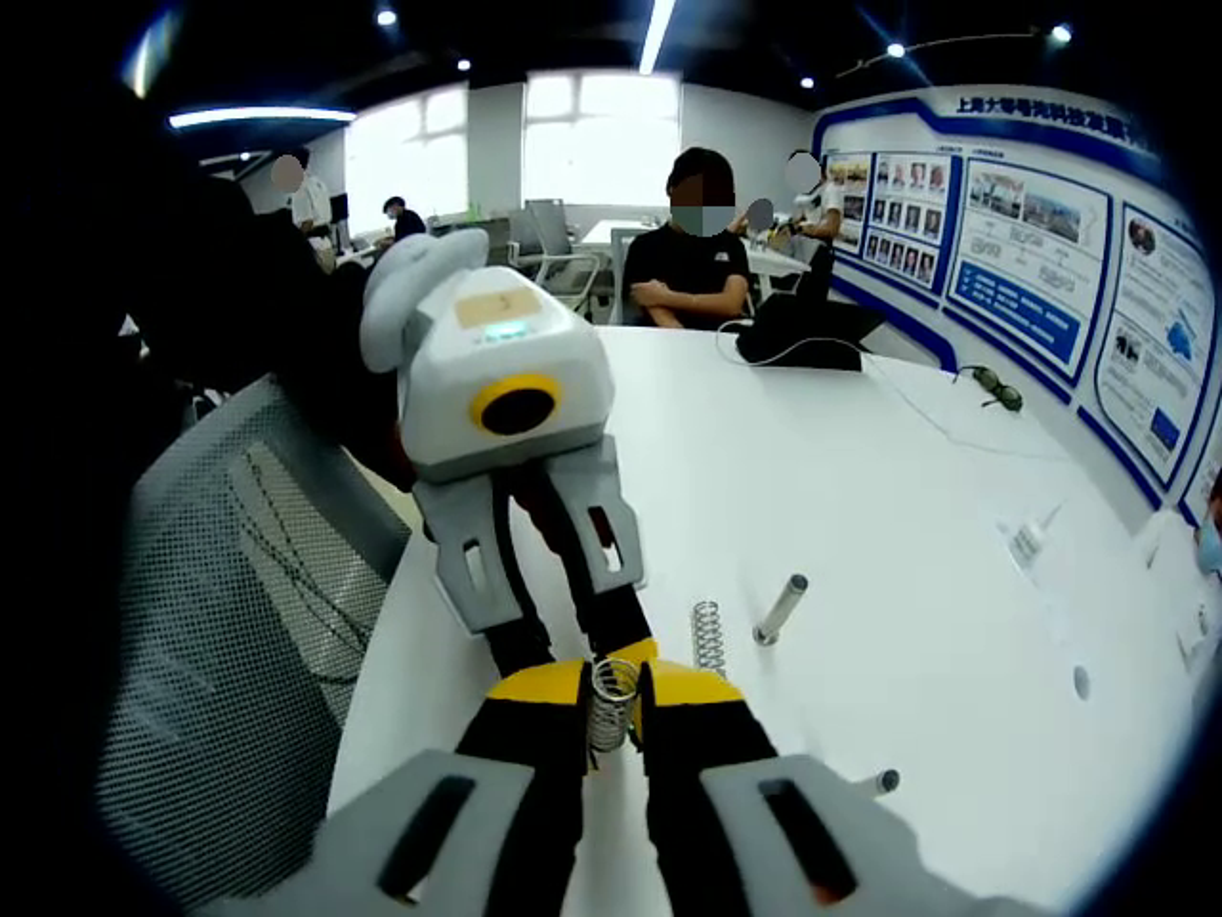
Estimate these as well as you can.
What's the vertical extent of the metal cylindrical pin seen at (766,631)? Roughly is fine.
6 cm.

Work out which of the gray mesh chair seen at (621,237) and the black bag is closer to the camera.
The black bag.

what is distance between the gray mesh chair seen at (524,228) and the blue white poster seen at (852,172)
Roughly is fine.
334 cm.

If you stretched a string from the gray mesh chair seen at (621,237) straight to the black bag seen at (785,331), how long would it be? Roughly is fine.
82 cm.

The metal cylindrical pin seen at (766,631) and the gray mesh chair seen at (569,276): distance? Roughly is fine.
238 cm.

